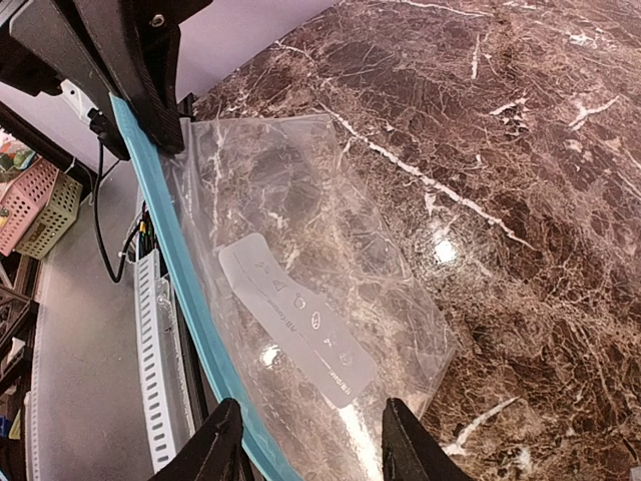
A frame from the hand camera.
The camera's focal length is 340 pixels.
> Depth reading at point [460, 214]?
Its depth is about 9.2 inches.
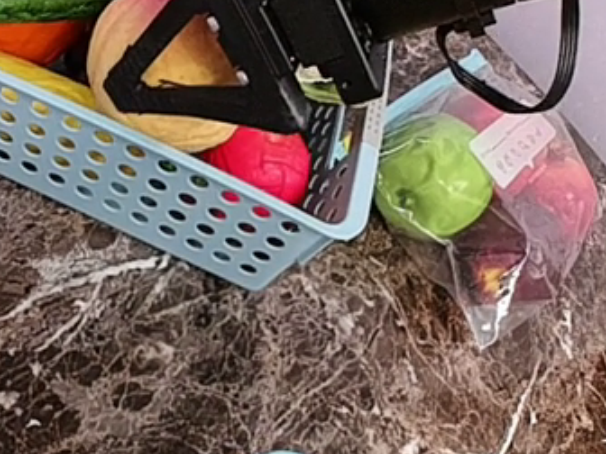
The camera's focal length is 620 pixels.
> Depth reading at point [154, 58]?
Its depth is about 8.4 inches.
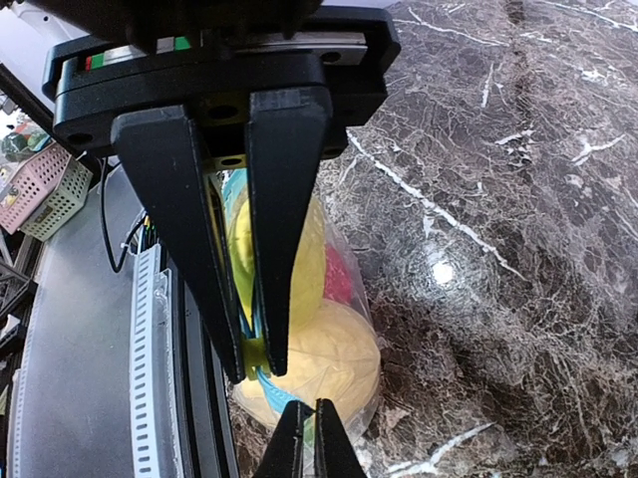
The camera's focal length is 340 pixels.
> Depth reading at point [349, 187]?
Its depth is about 12.4 inches.
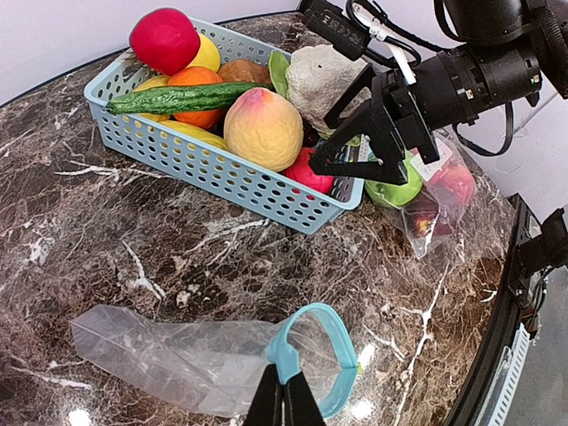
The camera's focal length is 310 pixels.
> Depth reading at the light-blue basket near [202, 169]?
Its depth is about 11.6 inches.
